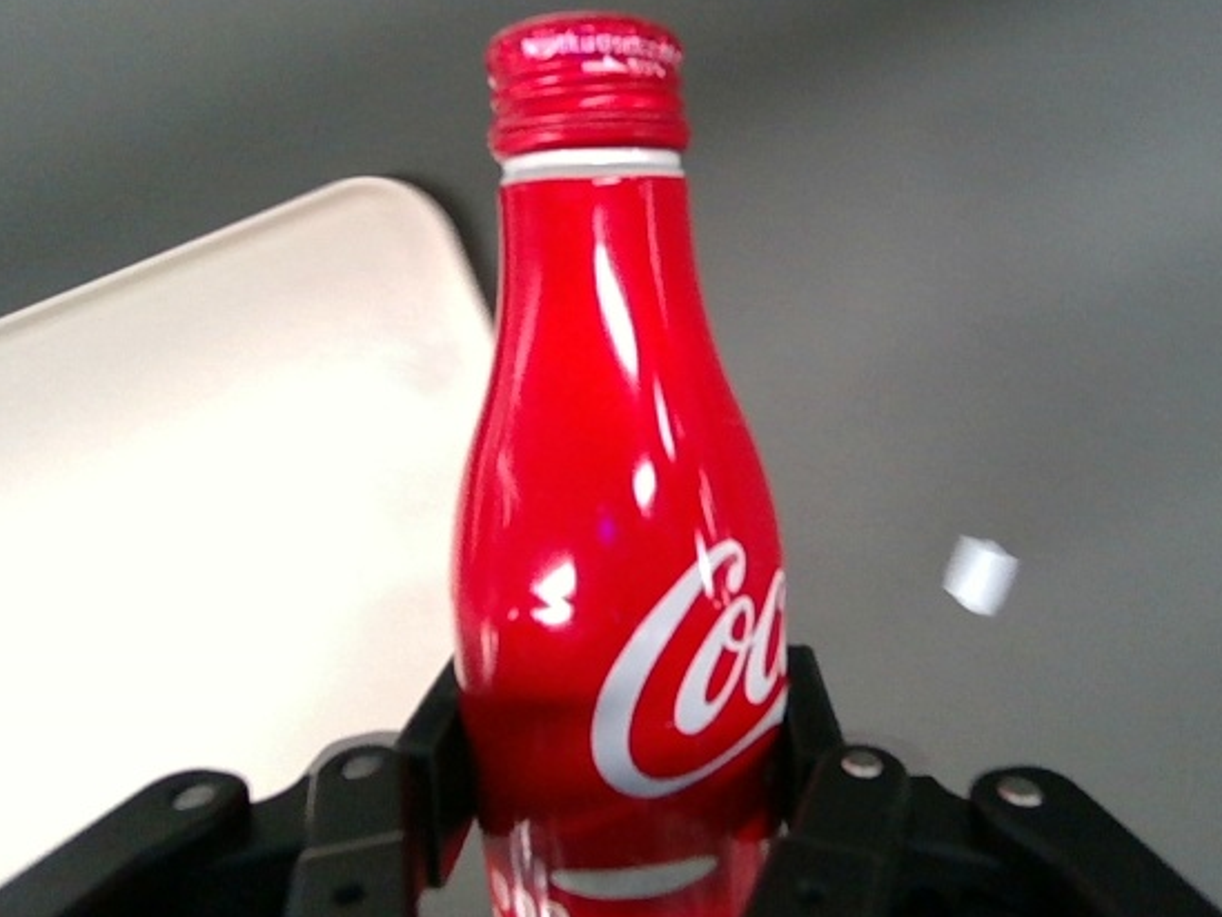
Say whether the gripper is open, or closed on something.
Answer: closed on a bottle
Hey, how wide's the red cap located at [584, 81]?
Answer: about 1.7 centimeters
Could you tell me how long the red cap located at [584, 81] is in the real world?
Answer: about 2.6 centimeters
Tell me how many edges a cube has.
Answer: A cube has 12 edges.
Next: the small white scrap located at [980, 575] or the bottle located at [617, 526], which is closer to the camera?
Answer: the bottle
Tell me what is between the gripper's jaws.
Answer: a red Coca-Cola bottle
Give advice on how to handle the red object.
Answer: Grip it firmly but gently around its body, since its smooth surface may slip or dent.
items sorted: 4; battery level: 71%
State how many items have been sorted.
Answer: 4 items have been sorted.
